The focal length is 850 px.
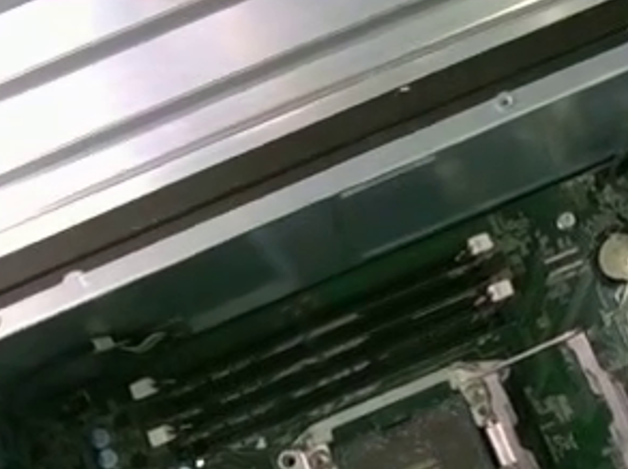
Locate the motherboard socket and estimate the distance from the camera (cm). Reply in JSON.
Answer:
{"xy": [423, 461], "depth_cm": 33.7}

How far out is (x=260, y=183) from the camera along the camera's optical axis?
0.215 metres

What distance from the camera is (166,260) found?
21.3 cm

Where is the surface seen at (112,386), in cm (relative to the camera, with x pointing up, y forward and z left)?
(-6.4, 35.8, 8.4)

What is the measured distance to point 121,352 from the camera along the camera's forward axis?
33.7 cm

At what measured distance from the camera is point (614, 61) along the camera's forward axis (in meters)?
0.212

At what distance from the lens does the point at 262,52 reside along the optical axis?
1.332 feet

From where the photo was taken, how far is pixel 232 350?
0.356 meters

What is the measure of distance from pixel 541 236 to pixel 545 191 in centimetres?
1.9

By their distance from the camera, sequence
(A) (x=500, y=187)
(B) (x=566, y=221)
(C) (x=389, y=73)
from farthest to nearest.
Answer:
(C) (x=389, y=73)
(B) (x=566, y=221)
(A) (x=500, y=187)

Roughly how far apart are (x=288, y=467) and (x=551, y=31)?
0.679ft

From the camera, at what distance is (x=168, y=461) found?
34.9cm

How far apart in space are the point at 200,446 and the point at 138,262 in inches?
6.10

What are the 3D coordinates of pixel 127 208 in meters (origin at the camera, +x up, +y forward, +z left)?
(0.006, 0.216, 0.045)

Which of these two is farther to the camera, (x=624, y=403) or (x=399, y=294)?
(x=399, y=294)

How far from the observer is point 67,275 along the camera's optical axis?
0.215 meters

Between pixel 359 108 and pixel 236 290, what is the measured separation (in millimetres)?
137

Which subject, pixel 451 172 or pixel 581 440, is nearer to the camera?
pixel 451 172
